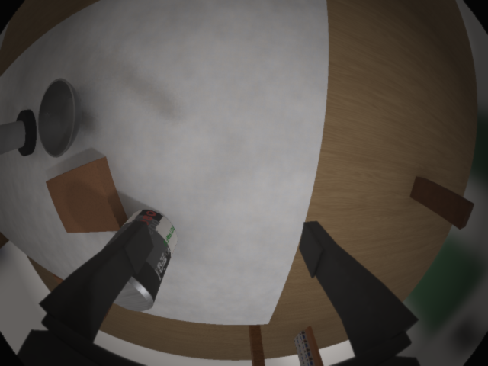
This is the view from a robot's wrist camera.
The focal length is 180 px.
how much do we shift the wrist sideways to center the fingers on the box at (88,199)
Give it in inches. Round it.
left by 8 inches

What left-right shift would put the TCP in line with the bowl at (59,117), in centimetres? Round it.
left by 26 centimetres

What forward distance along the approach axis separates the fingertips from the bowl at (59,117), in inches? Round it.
4 inches

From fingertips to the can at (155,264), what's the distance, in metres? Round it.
0.10 metres

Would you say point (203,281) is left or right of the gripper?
left

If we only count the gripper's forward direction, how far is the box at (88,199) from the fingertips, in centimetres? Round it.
8 centimetres

